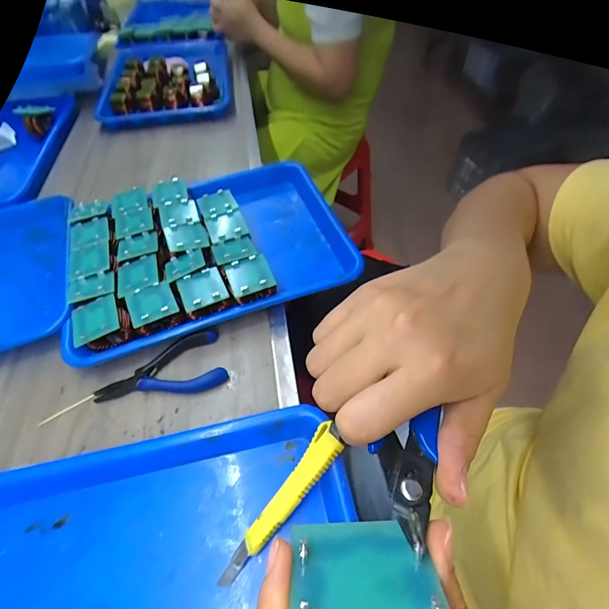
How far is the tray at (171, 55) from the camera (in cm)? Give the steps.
Opposite edges: (101, 91), (232, 77)
Actual span across the line of sight ≈ 29.0 cm
Apparent span = √((232 − 101)² + (91 − 77)²) = 132 px
Focal length ≈ 360 px
Depth = focal length × actual span / apparent span = 360 × 29.0 / 132 = 79.1 cm
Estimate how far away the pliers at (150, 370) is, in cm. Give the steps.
Opposite edges: (98, 402), (222, 368)
Actual span across the line of sight ≈ 13.0 cm
Apparent span = √((222 − 98)² + (402 − 368)²) = 129 px
Depth = focal length × actual span / apparent span = 360 × 13.0 / 129 = 36.3 cm
